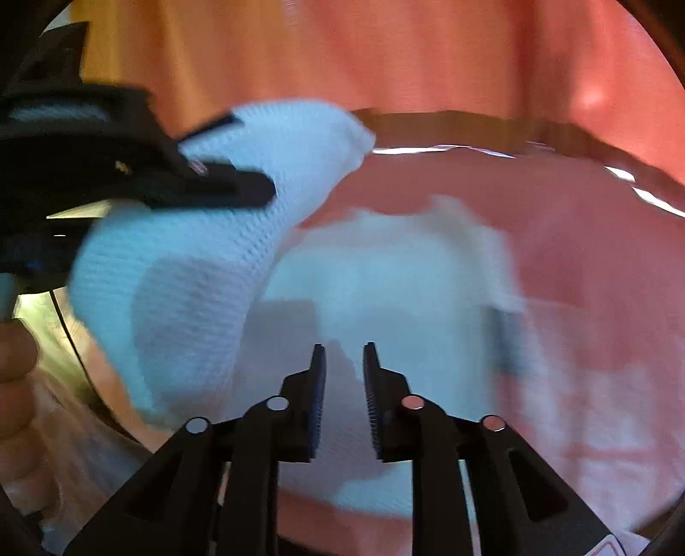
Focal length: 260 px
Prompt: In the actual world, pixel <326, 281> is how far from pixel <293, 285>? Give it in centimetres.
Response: 3.5 centimetres

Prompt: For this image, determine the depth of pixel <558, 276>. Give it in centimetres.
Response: 20.2 centimetres

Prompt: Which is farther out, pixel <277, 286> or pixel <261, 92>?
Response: Pixel <261, 92>

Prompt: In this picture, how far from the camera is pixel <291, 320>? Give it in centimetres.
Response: 23.5 centimetres

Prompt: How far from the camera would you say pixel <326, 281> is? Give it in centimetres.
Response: 25.9 centimetres

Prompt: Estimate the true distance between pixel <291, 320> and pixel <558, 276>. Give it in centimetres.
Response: 27.2 centimetres

